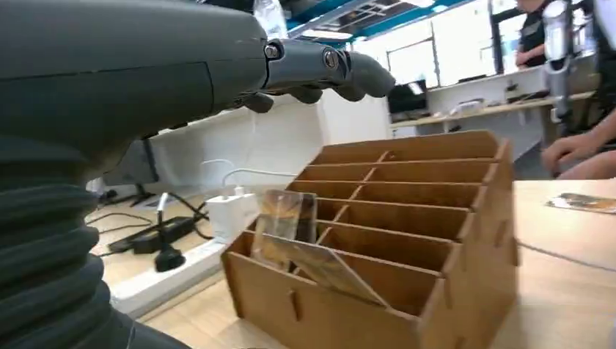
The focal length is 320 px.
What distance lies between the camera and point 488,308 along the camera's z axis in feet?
0.67

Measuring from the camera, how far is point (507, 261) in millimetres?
233

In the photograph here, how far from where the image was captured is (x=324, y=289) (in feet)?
0.63

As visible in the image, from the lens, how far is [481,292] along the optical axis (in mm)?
194

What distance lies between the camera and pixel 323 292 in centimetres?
19.4

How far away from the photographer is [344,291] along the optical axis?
0.596 feet
